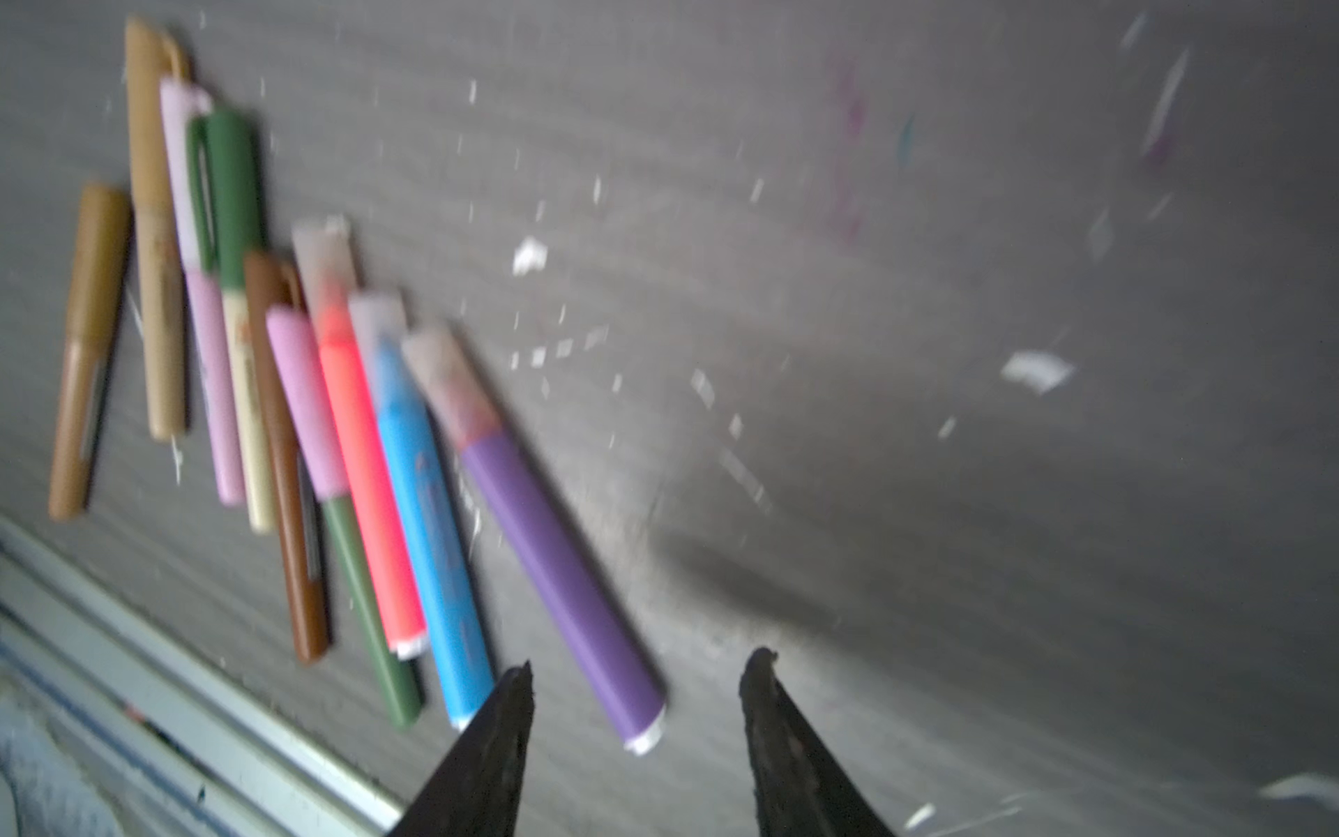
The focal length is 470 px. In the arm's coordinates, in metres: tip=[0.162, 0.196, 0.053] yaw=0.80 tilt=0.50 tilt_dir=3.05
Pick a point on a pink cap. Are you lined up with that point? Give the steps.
Pink cap: pixel (290, 326)
Going straight down, the gripper lands at: (688, 589)
Offset right in the picture ≈ -0.126 m
Offset up in the picture ≈ 0.074 m
Picture right, in the arm's axes = (cos(yaw), sin(yaw)) = (cos(0.80), sin(0.80)) = (0.697, 0.717)
Picture up, in the arm's axes = (-sin(yaw), cos(yaw)) = (-0.717, 0.697)
Move = offset right × picture right + offset up × picture up = -0.126 × (0.697, 0.717) + 0.074 × (-0.717, 0.697) = (-0.141, -0.039) m
Goal = tip + move = (0.162, 0.196) + (-0.141, -0.039) = (0.021, 0.157) m
Distance to move = √((-0.141)² + (-0.039)²) = 0.146 m
Lined up (within 0.02 m)? 0.146 ≥ 0.02, so no
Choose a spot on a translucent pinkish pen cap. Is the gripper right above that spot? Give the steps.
Translucent pinkish pen cap: pixel (434, 356)
Going straight down, the gripper lands at: (688, 589)
Offset right in the picture ≈ -0.080 m
Offset up in the picture ≈ 0.065 m
Picture right, in the arm's axes = (cos(yaw), sin(yaw)) = (cos(0.80), sin(0.80)) = (0.697, 0.717)
Picture up, in the arm's axes = (-sin(yaw), cos(yaw)) = (-0.717, 0.697)
Move = offset right × picture right + offset up × picture up = -0.080 × (0.697, 0.717) + 0.065 × (-0.717, 0.697) = (-0.102, -0.012) m
Goal = tip + move = (0.162, 0.196) + (-0.102, -0.012) = (0.060, 0.184) m
Distance to move = √((-0.102)² + (-0.012)²) = 0.103 m
Lined up (within 0.02 m)? 0.103 ≥ 0.02, so no
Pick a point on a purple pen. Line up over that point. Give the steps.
Purple pen: pixel (597, 637)
Going straight down, the gripper lands at: (688, 589)
Offset right in the picture ≈ -0.024 m
Offset up in the picture ≈ -0.012 m
Picture right, in the arm's axes = (cos(yaw), sin(yaw)) = (cos(0.80), sin(0.80)) = (0.697, 0.717)
Picture up, in the arm's axes = (-sin(yaw), cos(yaw)) = (-0.717, 0.697)
Move = offset right × picture right + offset up × picture up = -0.024 × (0.697, 0.717) + (-0.012) × (-0.717, 0.697) = (-0.008, -0.026) m
Goal = tip + move = (0.162, 0.196) + (-0.008, -0.026) = (0.154, 0.170) m
Distance to move = √((-0.008)² + (-0.026)²) = 0.027 m
Already lined up (within 0.02 m)? 0.027 ≥ 0.02, so no
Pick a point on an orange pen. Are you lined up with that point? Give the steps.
Orange pen: pixel (323, 251)
Going straight down, the gripper lands at: (688, 589)
Offset right in the picture ≈ -0.117 m
Offset up in the picture ≈ 0.097 m
Picture right, in the arm's axes = (cos(yaw), sin(yaw)) = (cos(0.80), sin(0.80)) = (0.697, 0.717)
Picture up, in the arm's axes = (-sin(yaw), cos(yaw)) = (-0.717, 0.697)
Move = offset right × picture right + offset up × picture up = -0.117 × (0.697, 0.717) + 0.097 × (-0.717, 0.697) = (-0.151, -0.016) m
Goal = tip + move = (0.162, 0.196) + (-0.151, -0.016) = (0.011, 0.180) m
Distance to move = √((-0.151)² + (-0.016)²) = 0.152 m
Lined up (within 0.02 m)? 0.152 ≥ 0.02, so no
